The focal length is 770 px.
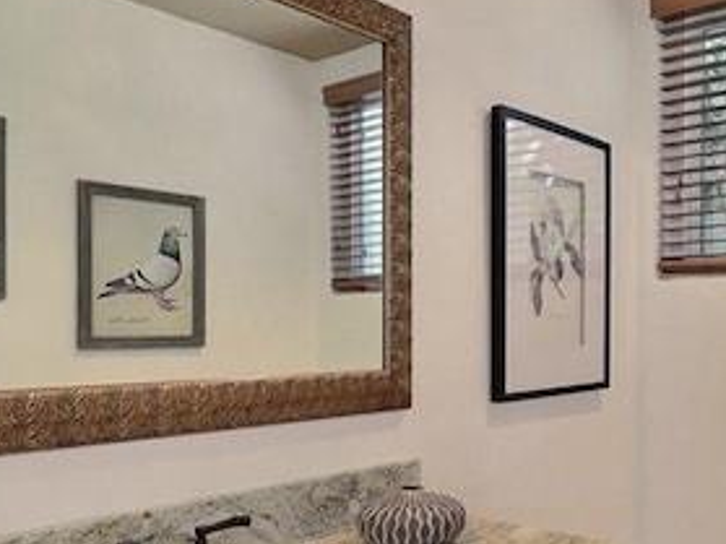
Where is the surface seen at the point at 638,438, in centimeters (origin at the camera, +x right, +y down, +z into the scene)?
(86, 52, 226)

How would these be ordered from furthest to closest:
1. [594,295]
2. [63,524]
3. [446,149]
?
1. [594,295]
2. [446,149]
3. [63,524]

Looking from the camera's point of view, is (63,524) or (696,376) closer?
(63,524)

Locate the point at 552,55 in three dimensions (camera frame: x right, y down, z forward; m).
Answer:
(0.51, -0.58, 2.06)

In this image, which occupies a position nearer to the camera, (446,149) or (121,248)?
(121,248)

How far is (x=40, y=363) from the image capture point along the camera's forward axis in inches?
47.7

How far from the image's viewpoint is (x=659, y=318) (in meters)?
2.24

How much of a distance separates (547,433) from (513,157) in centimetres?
72

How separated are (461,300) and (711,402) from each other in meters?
0.91

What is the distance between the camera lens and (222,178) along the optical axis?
1440 mm

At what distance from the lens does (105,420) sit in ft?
4.09

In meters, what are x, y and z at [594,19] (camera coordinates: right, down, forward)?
(0.68, -0.73, 2.22)

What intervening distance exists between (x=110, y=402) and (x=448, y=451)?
2.49 feet

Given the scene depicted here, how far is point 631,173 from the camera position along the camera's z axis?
2.32 m

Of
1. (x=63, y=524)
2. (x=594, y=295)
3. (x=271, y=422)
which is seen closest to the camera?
(x=63, y=524)

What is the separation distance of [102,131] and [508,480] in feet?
3.80

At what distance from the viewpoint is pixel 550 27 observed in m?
2.06

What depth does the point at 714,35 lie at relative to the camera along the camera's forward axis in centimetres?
220

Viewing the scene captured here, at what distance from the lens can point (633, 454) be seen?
225 centimetres

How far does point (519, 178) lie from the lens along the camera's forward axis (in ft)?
6.25

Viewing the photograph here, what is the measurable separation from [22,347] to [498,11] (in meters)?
1.30

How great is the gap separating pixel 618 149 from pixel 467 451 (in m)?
1.09
